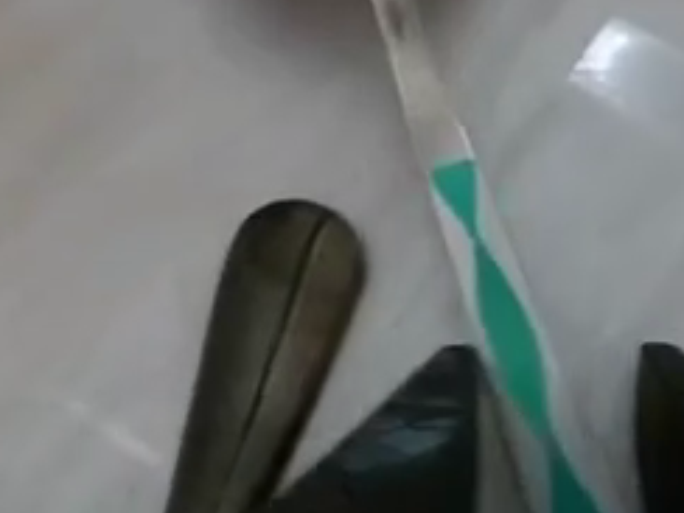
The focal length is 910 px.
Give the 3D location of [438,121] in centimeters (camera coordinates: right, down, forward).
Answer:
(1.3, -1.7, 11.4)

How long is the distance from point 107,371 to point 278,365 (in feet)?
0.08

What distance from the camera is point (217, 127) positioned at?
12.7 centimetres

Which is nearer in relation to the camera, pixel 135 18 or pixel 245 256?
pixel 245 256

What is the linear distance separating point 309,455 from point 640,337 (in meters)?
0.04

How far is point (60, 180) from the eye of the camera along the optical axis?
0.13 m

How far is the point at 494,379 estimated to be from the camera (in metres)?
0.11

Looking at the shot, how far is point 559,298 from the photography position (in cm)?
10.9

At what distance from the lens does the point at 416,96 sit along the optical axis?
0.12 meters

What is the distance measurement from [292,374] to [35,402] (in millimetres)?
37

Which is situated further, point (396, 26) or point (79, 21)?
point (79, 21)

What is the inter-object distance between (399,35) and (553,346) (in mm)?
44

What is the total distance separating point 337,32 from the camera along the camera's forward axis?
126mm

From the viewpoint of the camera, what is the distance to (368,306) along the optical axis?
0.372 ft

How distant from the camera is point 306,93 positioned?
0.12 m

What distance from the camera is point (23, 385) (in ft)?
0.41

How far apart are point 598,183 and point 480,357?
0.03m

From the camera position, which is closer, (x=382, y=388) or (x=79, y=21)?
(x=382, y=388)

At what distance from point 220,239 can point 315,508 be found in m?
0.06

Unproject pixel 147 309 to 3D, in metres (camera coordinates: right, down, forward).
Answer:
(-0.025, 0.007, 0.122)

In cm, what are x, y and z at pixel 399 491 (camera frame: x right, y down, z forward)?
(0.5, 1.8, 6.9)
